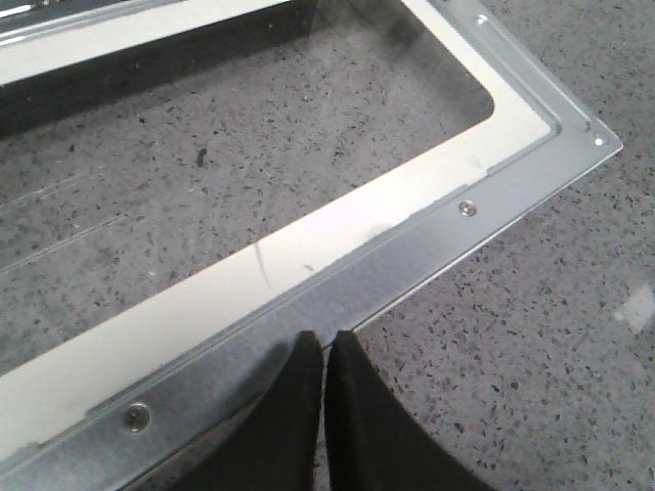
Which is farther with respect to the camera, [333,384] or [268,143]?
[268,143]

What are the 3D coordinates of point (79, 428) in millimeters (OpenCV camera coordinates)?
(-59, 48, 120)

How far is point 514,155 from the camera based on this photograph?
186 millimetres

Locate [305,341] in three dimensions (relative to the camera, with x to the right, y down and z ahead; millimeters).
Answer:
(-5, 25, 107)

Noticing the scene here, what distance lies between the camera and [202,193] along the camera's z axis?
0.188 metres

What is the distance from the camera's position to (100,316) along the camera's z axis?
166 millimetres

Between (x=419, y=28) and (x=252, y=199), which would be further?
(x=419, y=28)

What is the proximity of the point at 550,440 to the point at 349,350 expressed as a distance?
0.348 feet

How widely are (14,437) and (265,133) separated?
0.133 metres

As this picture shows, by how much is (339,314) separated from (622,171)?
174mm

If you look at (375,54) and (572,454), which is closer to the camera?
(572,454)

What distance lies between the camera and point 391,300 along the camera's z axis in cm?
14.7

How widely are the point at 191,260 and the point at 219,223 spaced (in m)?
0.017

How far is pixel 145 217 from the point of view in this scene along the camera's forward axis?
0.180 metres

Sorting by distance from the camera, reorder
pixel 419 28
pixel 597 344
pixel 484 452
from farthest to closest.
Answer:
1. pixel 419 28
2. pixel 597 344
3. pixel 484 452

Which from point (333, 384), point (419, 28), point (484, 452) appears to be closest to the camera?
point (333, 384)

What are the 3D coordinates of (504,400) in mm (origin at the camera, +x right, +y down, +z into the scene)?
(59, 59, 171)

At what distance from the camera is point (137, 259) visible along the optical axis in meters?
0.174

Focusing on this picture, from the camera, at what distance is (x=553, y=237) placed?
21.2 centimetres

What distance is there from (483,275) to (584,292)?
4.0cm

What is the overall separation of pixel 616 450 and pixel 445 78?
15.5 cm

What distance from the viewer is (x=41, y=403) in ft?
0.406

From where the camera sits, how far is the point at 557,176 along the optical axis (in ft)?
0.599
